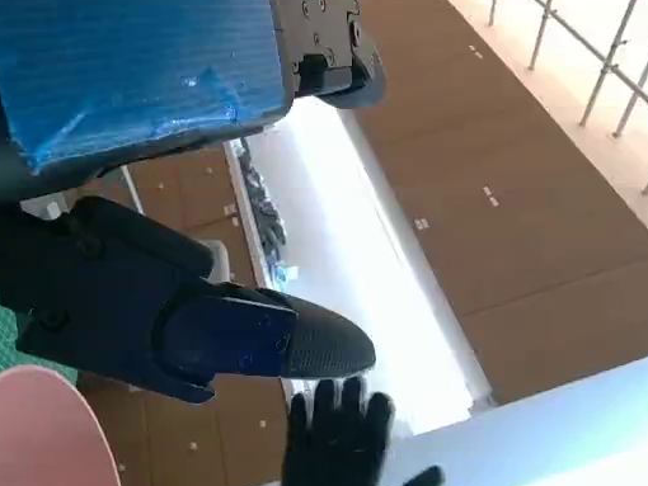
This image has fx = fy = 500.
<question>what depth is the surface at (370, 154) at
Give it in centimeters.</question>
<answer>248.9 centimeters</answer>
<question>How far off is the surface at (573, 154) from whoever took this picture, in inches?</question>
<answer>87.7 inches</answer>
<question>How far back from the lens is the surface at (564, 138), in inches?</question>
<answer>89.8 inches</answer>
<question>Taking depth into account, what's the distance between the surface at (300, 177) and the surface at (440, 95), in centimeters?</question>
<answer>89.9 centimeters</answer>
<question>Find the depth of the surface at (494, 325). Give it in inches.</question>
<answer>74.5 inches</answer>
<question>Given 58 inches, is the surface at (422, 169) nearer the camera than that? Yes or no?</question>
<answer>no</answer>
